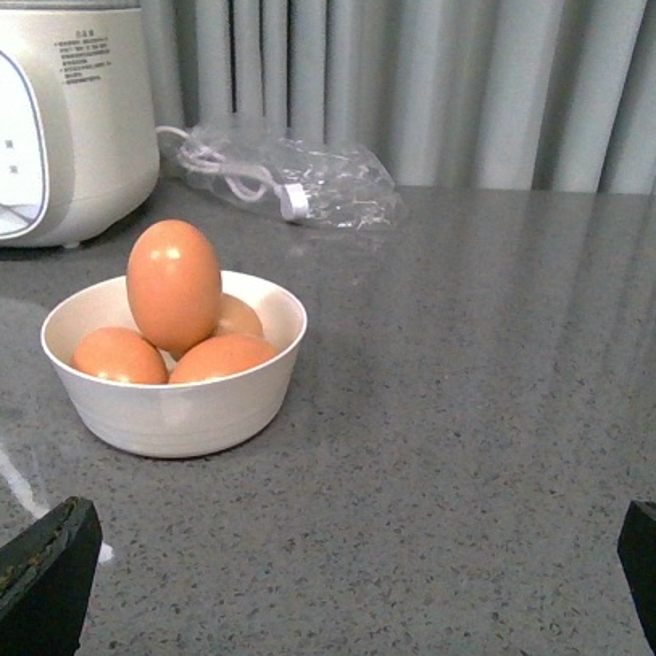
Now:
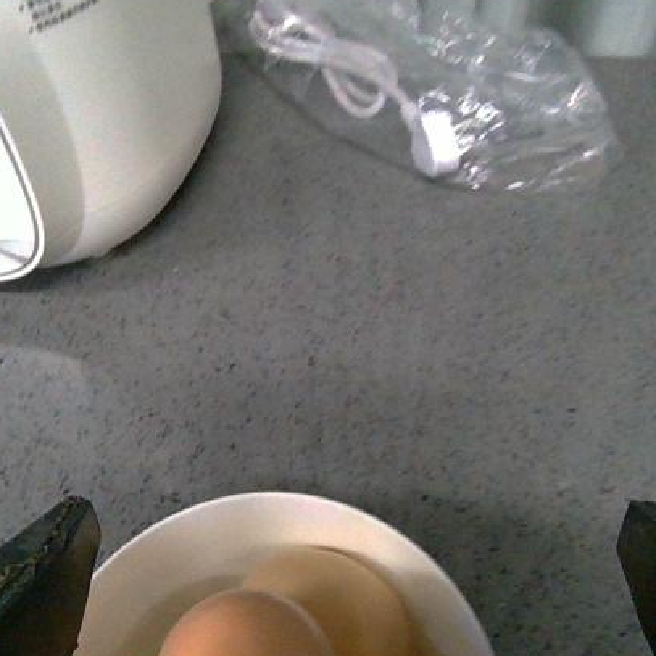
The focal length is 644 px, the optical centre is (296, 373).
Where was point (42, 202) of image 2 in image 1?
[52, 177]
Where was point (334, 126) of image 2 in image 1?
[232, 203]
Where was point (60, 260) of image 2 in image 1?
[49, 234]
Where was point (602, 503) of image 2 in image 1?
[382, 326]
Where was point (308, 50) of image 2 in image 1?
[215, 167]
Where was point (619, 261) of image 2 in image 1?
[403, 253]
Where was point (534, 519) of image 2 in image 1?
[342, 332]
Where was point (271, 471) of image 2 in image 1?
hidden
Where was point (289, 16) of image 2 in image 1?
[203, 148]
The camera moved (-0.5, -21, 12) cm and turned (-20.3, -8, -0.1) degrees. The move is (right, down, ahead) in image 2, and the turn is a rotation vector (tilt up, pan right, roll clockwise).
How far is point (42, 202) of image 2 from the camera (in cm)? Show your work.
In image 1: (52, 177)
Lens distortion: small
Corrected for the turn = (52, 177) rotated by (20.3, 8, 0.1) degrees = (115, -99)
Disparity in y = -99 - 202 = -301 px
Pixels from centre = -99 - 373 = -472 px
Depth = (focal length * move down - pixels from centre * move ahead) / disparity = (644 * (-21) - (-472) * 12) / (-301) = (-13524 - (-5664)) / (-301) = -7860 / (-301) = 26.1 cm
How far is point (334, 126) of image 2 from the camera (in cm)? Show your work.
In image 1: (232, 203)
Lens distortion: small
Corrected for the turn = (232, 203) rotated by (20.3, 8, 0.1) degrees = (320, -78)
Disparity in y = -78 - 126 = -204 px
Pixels from centre = -78 - 373 = -451 px
Depth = (focal length * move down - pixels from centre * move ahead) / disparity = (644 * (-21) - (-451) * 12) / (-204) = (-13524 - (-5412)) / (-204) = -8112 / (-204) = 39.8 cm
